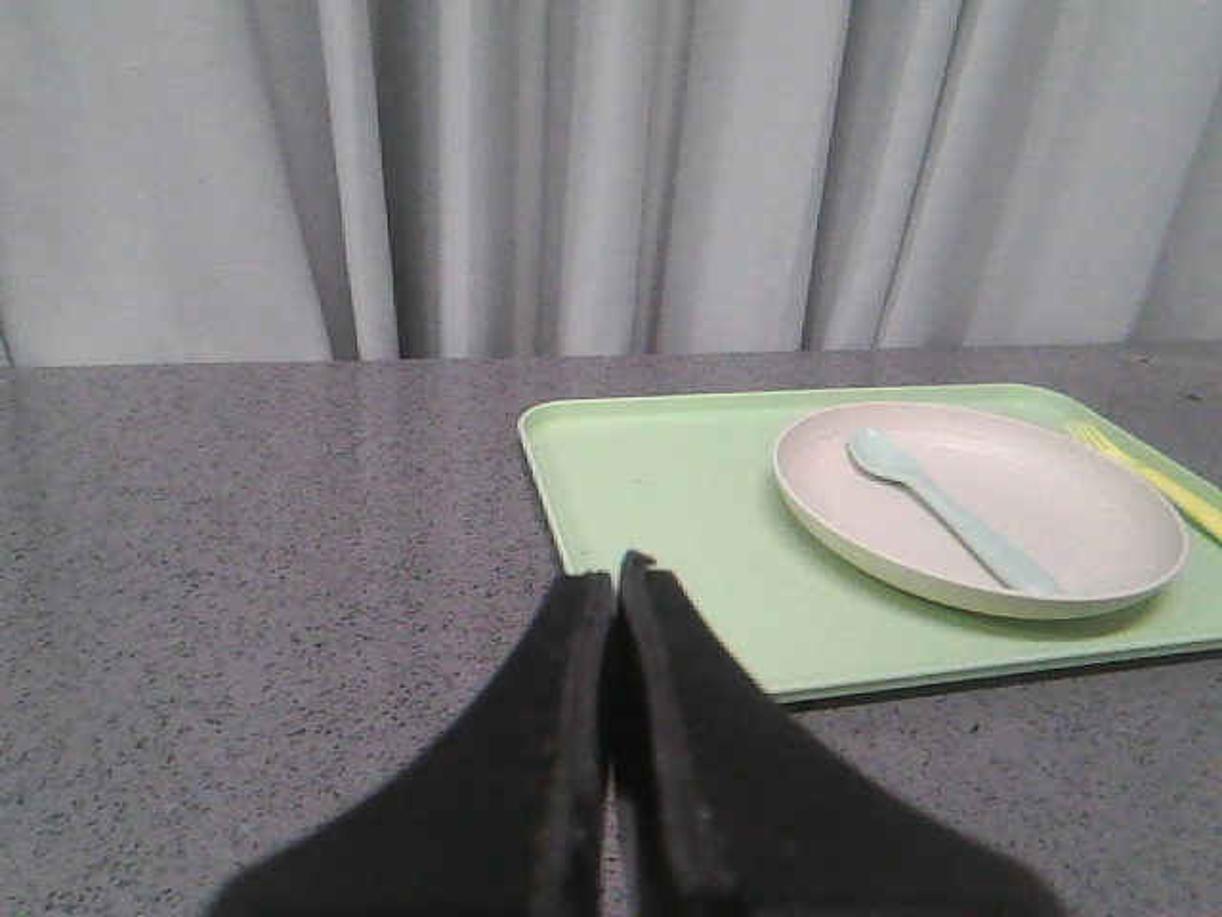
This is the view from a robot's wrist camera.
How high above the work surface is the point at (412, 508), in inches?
roughly 0.0 inches
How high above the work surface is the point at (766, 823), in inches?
roughly 8.0 inches
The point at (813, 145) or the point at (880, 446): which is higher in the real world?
the point at (813, 145)
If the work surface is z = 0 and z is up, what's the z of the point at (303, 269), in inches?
roughly 2.5 inches
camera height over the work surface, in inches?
roughly 10.1 inches
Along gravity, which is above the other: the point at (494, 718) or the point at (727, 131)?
the point at (494, 718)
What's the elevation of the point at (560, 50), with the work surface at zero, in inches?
roughly 8.1 inches
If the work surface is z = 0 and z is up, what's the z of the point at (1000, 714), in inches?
roughly 0.0 inches
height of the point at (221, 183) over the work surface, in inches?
roughly 4.7 inches
